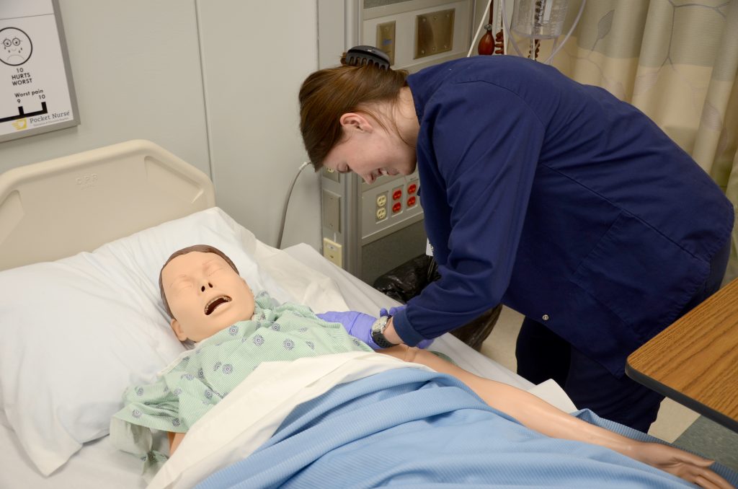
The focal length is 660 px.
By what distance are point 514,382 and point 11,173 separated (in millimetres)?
1433

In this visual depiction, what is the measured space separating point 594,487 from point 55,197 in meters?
1.54

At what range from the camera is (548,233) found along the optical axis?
1477 millimetres

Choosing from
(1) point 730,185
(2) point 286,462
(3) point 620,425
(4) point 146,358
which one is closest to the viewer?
(2) point 286,462

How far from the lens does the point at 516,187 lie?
1262 millimetres

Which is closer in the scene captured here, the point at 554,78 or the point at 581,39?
the point at 554,78

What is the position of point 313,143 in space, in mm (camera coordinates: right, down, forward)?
(-123, -224, 1472)

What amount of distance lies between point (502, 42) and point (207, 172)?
1.17 meters

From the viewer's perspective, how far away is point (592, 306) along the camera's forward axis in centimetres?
154

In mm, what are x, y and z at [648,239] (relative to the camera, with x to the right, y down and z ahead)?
(600, -12, 1418)

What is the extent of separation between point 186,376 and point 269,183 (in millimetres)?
1066

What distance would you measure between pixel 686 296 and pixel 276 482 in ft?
3.14

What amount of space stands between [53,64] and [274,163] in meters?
0.85

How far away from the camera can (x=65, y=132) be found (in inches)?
73.5

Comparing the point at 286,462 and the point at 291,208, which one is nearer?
the point at 286,462

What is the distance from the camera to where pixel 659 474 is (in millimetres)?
1157

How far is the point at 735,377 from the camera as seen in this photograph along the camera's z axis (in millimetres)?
1033

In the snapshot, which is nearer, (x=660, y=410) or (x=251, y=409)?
(x=251, y=409)

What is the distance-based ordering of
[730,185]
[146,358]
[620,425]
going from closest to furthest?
1. [620,425]
2. [146,358]
3. [730,185]

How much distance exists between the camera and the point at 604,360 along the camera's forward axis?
62.4 inches

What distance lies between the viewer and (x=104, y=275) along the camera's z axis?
1841mm

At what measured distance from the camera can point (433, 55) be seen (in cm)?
259

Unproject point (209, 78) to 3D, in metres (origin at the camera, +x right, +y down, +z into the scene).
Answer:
(-0.51, -0.53, 2.11)
